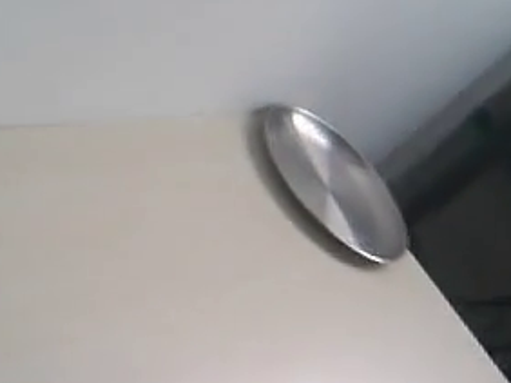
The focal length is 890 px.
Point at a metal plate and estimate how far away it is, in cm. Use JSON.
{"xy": [332, 180], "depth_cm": 94.3}
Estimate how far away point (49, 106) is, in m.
0.636
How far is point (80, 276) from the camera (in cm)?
58.3
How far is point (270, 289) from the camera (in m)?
0.734
